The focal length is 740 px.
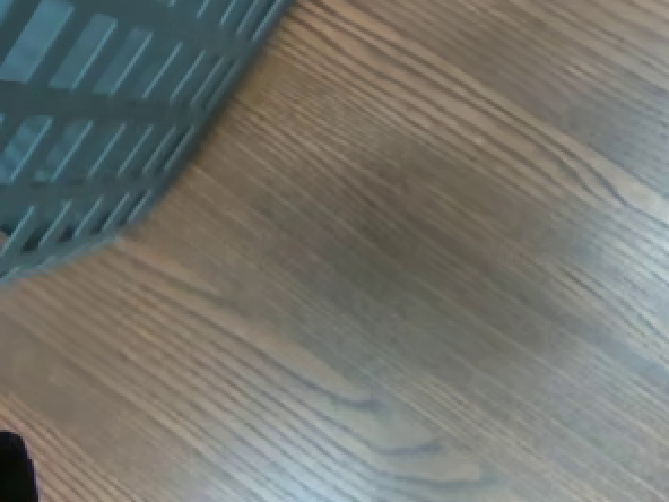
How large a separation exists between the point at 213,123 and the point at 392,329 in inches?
5.52

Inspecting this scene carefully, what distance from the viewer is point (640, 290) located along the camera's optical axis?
336 millimetres

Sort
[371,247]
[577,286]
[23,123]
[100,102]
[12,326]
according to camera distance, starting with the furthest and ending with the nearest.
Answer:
[12,326] → [371,247] → [577,286] → [100,102] → [23,123]

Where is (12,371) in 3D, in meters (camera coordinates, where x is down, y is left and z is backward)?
(0.067, 0.178, -0.430)

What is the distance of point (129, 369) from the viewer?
41.1 cm

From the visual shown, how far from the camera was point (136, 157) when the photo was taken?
12.60 inches

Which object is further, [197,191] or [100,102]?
[197,191]

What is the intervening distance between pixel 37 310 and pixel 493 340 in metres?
0.250

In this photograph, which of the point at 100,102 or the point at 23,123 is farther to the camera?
the point at 100,102

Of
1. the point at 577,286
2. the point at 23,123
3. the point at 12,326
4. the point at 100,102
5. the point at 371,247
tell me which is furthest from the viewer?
the point at 12,326

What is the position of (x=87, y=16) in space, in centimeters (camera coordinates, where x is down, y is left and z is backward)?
(-6.6, 6.9, -21.2)

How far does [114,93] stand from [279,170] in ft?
0.422

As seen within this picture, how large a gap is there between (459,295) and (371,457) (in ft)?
0.313

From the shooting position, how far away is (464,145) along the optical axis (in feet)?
1.159

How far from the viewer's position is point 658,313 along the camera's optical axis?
33.5cm

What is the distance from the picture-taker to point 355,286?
1.225 feet

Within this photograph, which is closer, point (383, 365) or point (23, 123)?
point (23, 123)

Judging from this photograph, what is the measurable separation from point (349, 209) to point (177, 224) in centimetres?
9.3

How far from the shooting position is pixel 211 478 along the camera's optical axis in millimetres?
403

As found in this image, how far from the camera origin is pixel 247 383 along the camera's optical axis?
393 mm

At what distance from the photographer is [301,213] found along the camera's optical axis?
378 mm

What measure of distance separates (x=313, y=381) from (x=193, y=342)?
68 mm

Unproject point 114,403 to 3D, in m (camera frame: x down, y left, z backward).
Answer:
(0.082, 0.118, -0.415)
